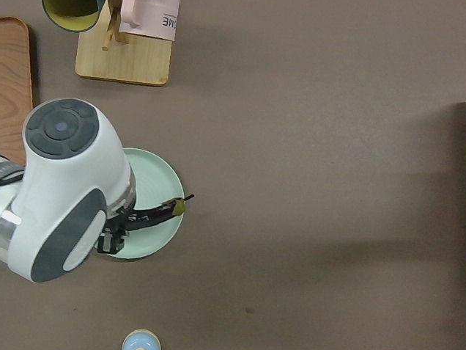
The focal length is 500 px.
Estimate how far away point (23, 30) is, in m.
0.873
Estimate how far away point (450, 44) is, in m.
0.879
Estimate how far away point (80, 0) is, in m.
0.753
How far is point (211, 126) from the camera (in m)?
0.866
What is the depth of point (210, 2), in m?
0.884
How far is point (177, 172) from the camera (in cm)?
85.0
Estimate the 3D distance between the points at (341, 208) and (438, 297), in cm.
21.9
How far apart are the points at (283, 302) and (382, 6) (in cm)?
54.8
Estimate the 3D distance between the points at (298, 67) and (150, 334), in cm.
52.6
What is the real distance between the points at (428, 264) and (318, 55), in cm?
40.5
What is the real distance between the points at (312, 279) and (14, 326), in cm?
50.9
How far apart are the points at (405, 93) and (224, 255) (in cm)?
42.8
